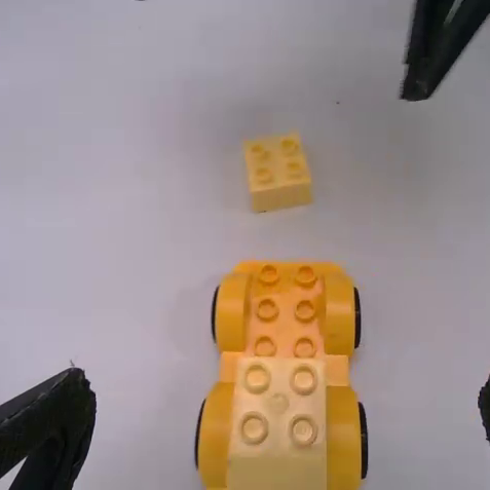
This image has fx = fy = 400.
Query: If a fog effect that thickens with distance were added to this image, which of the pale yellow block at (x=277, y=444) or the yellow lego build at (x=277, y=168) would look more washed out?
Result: The yellow lego build.
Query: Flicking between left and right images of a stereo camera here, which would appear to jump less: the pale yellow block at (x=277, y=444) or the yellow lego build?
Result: The yellow lego build.
